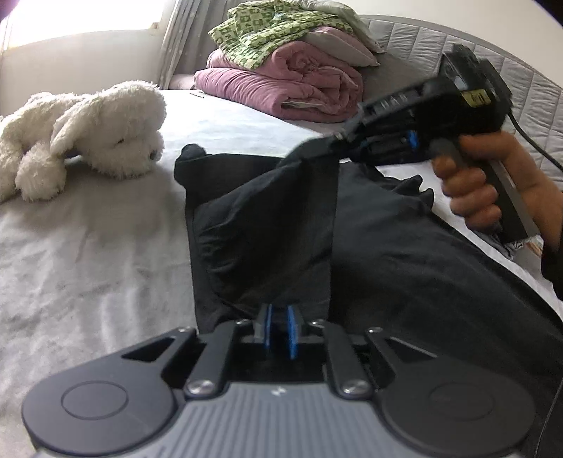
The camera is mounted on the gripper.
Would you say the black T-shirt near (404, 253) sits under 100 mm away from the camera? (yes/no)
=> No.
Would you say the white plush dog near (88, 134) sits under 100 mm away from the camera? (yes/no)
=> No.
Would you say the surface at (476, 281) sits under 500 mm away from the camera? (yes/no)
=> Yes.
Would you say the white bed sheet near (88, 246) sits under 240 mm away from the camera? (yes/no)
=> Yes.
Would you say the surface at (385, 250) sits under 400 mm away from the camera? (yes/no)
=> Yes.
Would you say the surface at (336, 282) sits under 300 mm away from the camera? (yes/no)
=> Yes.
